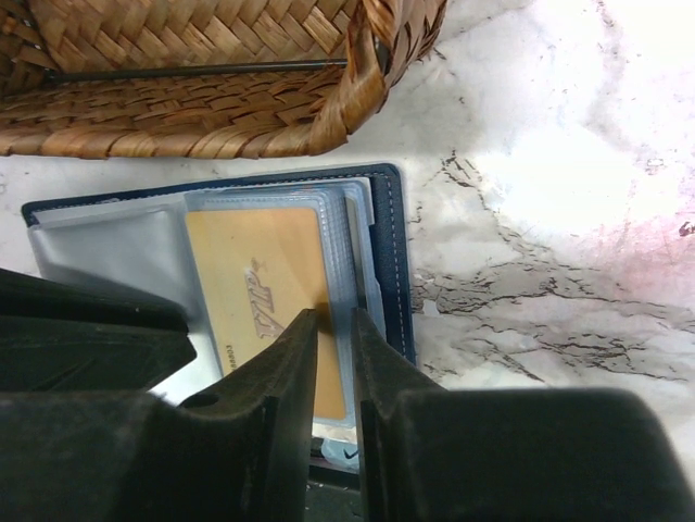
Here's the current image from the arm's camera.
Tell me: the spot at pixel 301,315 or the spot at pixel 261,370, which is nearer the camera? The spot at pixel 261,370.
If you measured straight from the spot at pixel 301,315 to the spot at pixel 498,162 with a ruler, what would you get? 78 mm.
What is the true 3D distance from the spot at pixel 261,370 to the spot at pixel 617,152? 115 mm.
